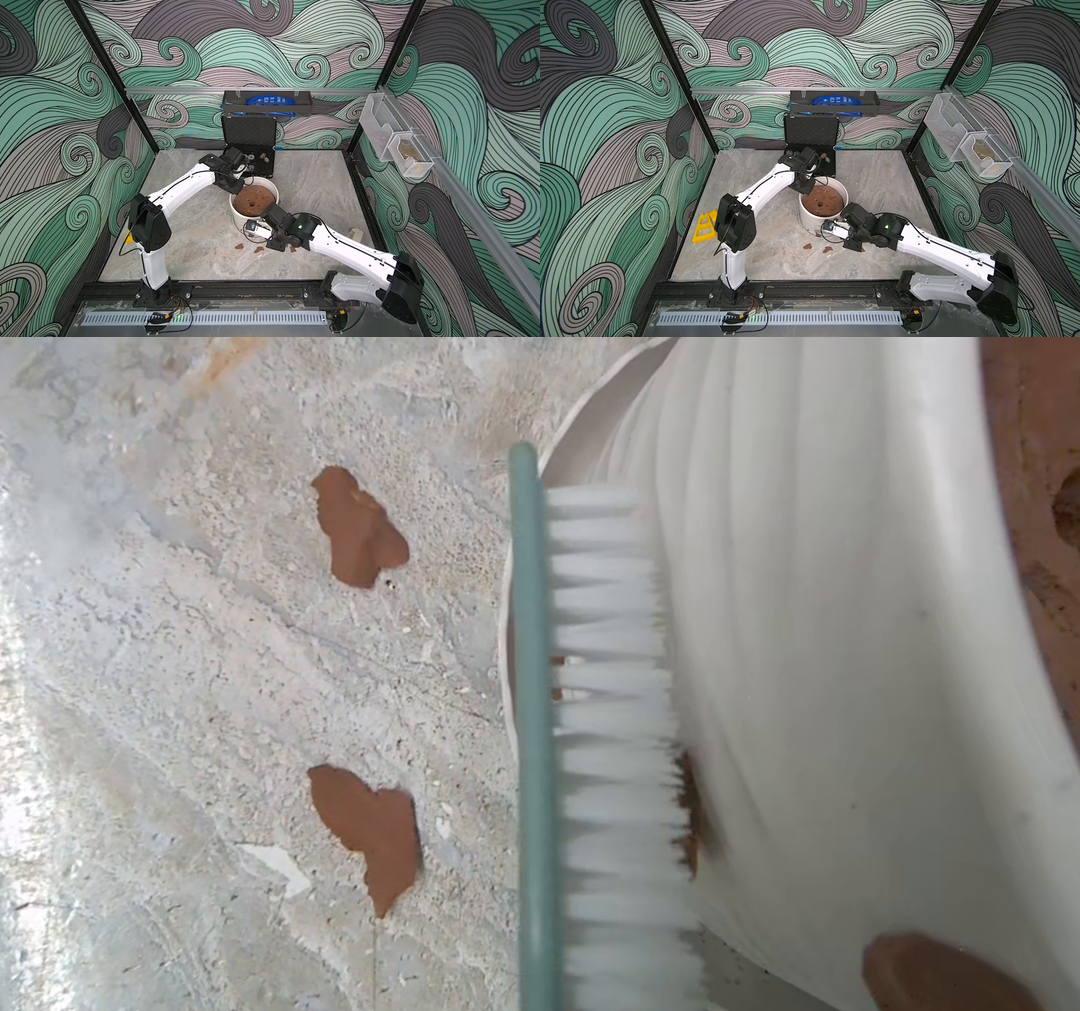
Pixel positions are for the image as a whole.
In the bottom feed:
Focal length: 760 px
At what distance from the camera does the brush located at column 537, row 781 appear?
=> Roughly 87 millimetres
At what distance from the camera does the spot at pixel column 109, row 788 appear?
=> Roughly 201 millimetres
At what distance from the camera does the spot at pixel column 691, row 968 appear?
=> Roughly 89 millimetres
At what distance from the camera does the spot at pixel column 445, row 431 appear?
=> Roughly 219 millimetres
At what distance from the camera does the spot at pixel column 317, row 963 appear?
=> Roughly 218 millimetres
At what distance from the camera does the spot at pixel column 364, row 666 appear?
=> Roughly 216 millimetres
